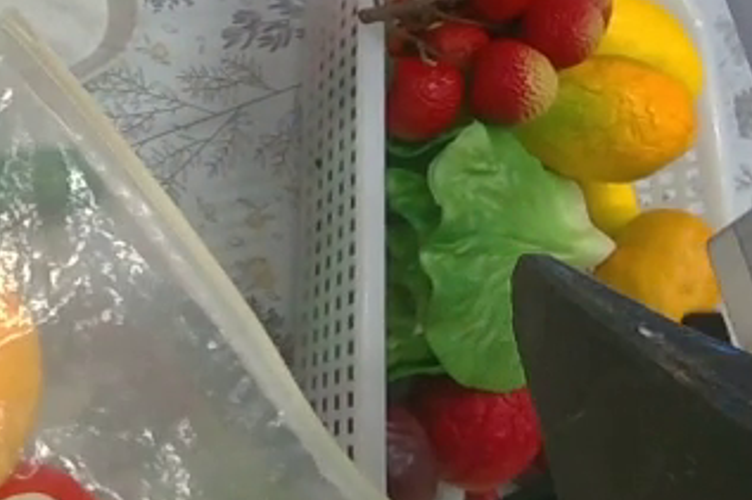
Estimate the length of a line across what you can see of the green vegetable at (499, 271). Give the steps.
Actual size ~ 11.8 cm
Opposite edges: (498, 128), (501, 389)
Size in the image = sqrt((501 - 498)**2 + (389 - 128)**2) = 261 px
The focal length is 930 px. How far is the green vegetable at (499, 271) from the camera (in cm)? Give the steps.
Distance from the camera = focal length * actual size / size in the image = 930 * 11.8 / 261 = 42.0 cm
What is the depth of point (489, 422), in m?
0.424
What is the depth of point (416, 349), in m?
0.411
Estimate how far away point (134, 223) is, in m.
0.279
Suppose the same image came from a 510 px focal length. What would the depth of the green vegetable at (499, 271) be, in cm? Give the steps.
Distance from the camera = focal length * actual size / size in the image = 510 * 11.8 / 261 = 23.1 cm
